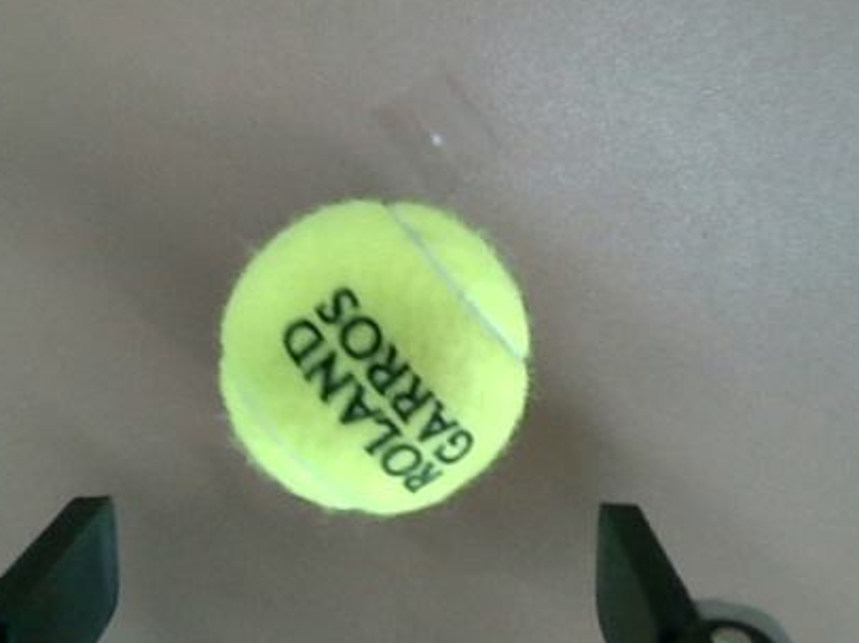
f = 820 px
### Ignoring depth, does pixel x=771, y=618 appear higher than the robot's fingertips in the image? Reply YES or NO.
NO

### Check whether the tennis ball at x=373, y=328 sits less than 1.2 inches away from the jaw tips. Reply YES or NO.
NO

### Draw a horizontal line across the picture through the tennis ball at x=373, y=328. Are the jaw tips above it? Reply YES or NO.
NO

